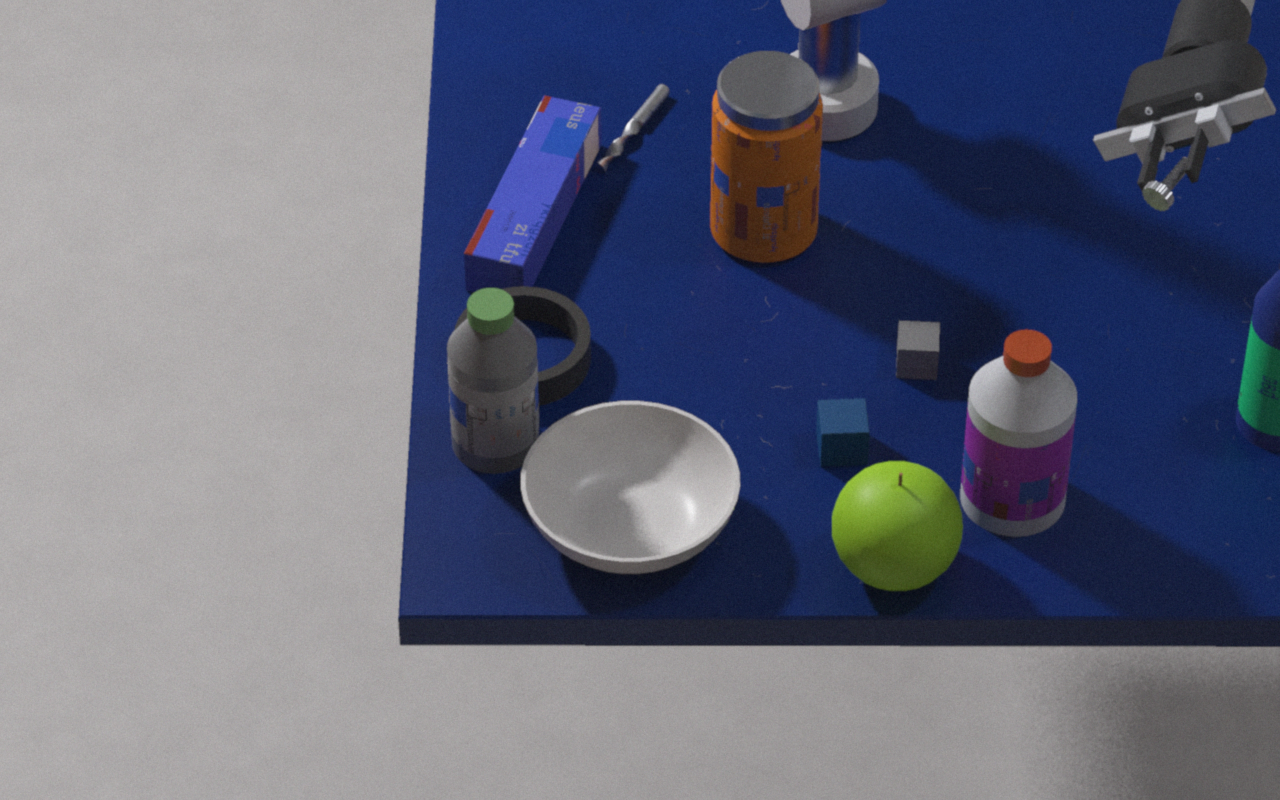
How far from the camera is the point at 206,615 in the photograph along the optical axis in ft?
12.091

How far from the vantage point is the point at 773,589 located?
8.202 ft

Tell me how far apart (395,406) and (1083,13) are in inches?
46.24

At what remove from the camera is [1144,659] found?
143.58 inches

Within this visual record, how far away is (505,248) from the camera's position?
2.669m

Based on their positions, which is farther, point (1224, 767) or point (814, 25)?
point (1224, 767)

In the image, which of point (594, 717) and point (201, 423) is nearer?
point (594, 717)

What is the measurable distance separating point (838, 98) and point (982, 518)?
39.5 cm

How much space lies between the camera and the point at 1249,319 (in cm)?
267.3

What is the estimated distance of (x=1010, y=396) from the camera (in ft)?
8.071

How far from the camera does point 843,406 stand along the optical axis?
2.570 m

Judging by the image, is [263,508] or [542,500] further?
[263,508]

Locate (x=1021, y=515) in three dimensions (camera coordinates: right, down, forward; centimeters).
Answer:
(24.9, 7.5, 251.7)

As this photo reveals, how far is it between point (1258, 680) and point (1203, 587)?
3.796 feet

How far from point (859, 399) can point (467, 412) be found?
26.3 cm

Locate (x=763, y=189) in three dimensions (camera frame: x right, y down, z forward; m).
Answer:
(0.085, -0.145, 2.654)

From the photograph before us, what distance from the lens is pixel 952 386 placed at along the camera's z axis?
2.628 metres
